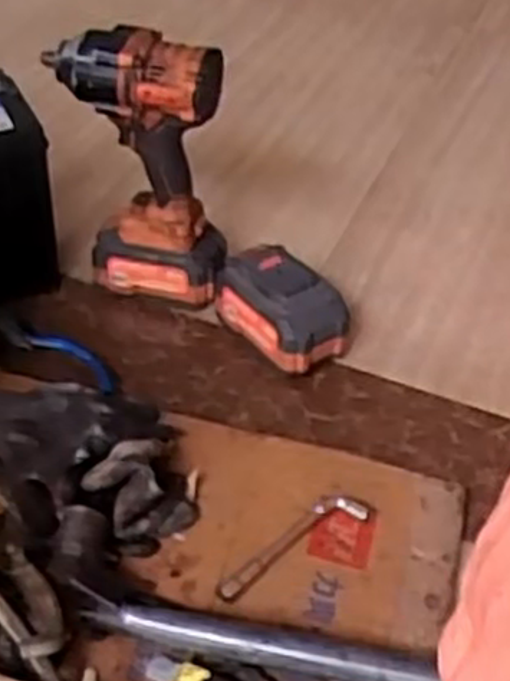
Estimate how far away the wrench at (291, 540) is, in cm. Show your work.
Edges: (215, 593), (365, 502)
True size across the line of sight ≈ 13.7 cm
Size in pixels = √((365 - 215)² + (593 - 502)²) = 175 px
Focal length ≈ 1000 px
Distance = focal length × true size / size in pixels = 1000 × 13.7 / 175 = 78.3 cm
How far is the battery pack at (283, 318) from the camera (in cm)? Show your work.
Edges: (225, 259), (341, 355)
True size across the line of sight ≈ 14.4 cm
Size in pixels = √((341 - 225)² + (355 - 259)²) = 151 px
Distance = focal length × true size / size in pixels = 1000 × 14.4 / 151 = 95.4 cm
